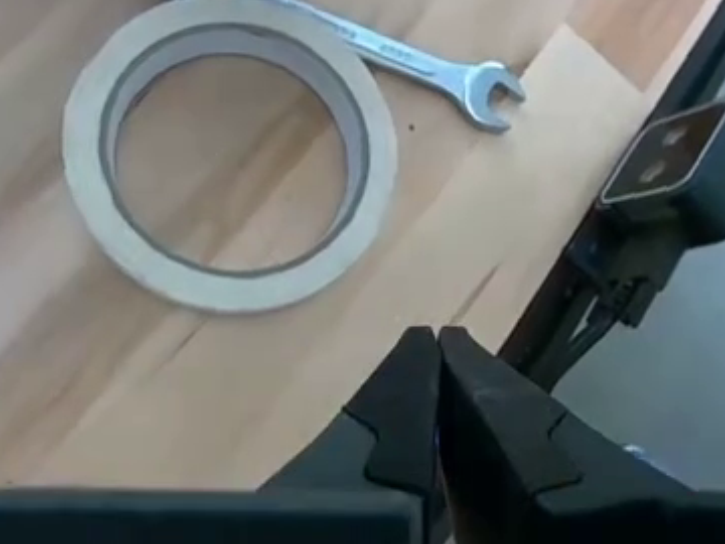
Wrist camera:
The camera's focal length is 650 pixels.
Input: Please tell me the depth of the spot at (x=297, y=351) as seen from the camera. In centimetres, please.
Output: 21.6 cm.
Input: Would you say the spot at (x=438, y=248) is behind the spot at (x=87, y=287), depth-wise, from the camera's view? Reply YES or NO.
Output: YES.
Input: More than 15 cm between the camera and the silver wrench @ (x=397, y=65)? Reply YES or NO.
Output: YES.
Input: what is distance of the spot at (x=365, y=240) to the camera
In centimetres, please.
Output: 20.7 cm.
